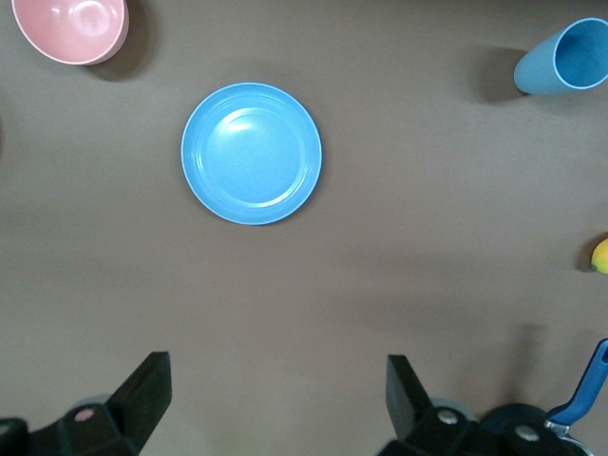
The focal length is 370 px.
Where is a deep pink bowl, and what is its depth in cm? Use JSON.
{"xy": [74, 32], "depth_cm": 49.5}
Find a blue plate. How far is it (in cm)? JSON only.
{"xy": [250, 142], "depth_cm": 53.4}
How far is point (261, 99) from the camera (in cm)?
51.9
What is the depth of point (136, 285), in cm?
57.9
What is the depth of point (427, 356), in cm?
61.3
